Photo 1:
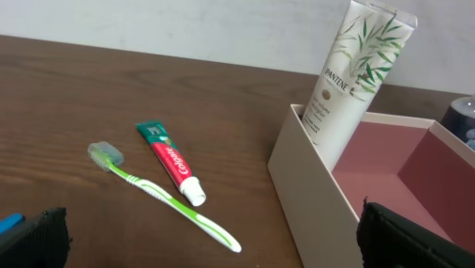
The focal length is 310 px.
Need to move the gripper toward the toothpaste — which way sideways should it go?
left

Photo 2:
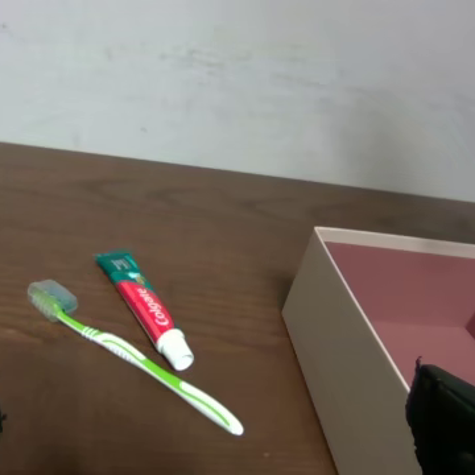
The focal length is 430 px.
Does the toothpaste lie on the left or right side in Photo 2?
left

